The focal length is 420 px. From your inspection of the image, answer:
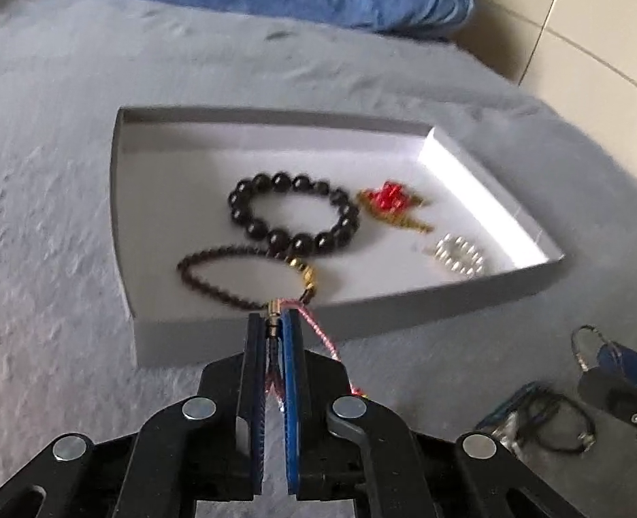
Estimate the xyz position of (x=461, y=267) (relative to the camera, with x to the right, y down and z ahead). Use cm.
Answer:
(10.0, 0.7, 28.2)

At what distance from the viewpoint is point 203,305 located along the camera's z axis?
0.667 feet

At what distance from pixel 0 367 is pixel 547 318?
337 millimetres

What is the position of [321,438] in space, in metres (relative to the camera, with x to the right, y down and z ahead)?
(0.001, 0.035, 0.077)

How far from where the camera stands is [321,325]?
19.1 centimetres

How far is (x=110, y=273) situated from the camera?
0.202 meters

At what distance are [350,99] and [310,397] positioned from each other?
1.530ft

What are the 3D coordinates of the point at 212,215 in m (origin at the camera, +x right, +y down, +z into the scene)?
(-0.066, -0.027, 0.256)

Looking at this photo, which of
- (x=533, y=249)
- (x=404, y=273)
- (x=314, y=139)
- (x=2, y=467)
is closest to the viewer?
(x=2, y=467)

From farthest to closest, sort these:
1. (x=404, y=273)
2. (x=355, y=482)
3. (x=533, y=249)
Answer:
1. (x=533, y=249)
2. (x=404, y=273)
3. (x=355, y=482)

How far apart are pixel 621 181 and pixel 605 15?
0.940 metres

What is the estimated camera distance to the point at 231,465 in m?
0.068

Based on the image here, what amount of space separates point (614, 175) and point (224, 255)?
0.714 m

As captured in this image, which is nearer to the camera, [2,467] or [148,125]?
[2,467]

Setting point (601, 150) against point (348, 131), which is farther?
point (601, 150)

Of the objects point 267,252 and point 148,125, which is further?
point 148,125

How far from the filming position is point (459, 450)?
7.0 centimetres

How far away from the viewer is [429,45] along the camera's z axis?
98.3 centimetres

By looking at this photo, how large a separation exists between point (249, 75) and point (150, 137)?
229 millimetres

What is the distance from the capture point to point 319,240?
252 mm

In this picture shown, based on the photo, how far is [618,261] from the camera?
38.4cm

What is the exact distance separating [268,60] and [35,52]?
31.3 cm

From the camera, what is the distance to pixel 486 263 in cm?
30.2
